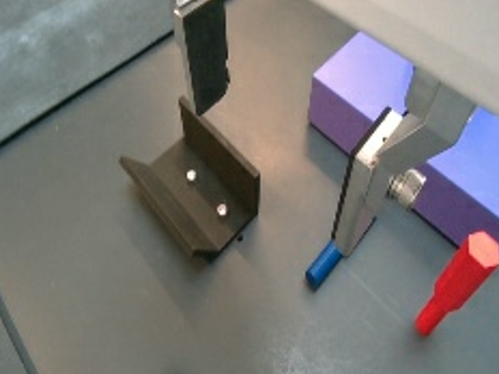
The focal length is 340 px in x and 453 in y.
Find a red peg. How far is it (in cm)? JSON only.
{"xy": [478, 254], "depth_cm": 22.2}
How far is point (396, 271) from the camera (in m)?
0.33
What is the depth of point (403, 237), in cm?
34.7
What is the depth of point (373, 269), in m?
0.33
